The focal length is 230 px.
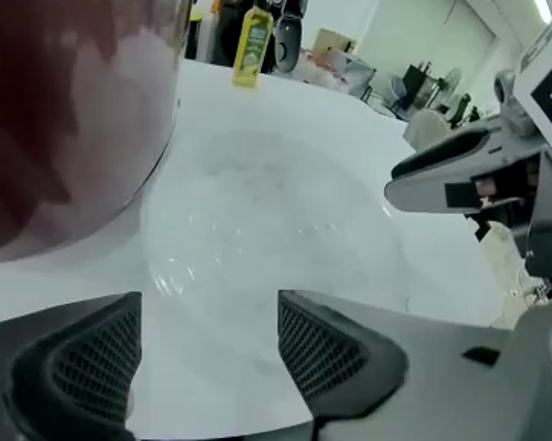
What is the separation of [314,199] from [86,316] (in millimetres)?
241

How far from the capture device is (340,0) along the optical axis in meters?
2.166

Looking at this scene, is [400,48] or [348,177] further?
[400,48]

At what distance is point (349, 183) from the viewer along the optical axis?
315 millimetres

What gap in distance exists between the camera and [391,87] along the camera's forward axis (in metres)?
2.790

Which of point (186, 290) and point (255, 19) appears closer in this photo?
point (186, 290)

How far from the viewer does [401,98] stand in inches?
123.25

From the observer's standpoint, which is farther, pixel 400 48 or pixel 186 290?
pixel 400 48

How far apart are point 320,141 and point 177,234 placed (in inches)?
10.99

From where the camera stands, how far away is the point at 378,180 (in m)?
0.351

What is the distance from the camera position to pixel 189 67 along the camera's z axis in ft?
1.270

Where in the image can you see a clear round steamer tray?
(256, 203)

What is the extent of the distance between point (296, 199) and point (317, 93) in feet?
1.289

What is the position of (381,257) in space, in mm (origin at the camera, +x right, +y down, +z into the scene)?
(114, 40, 252)

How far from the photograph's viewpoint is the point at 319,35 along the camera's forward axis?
2.486 meters

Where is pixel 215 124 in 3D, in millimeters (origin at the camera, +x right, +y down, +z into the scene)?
(-79, -132, 291)

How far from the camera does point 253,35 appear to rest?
1.071 feet

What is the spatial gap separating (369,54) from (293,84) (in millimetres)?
3468
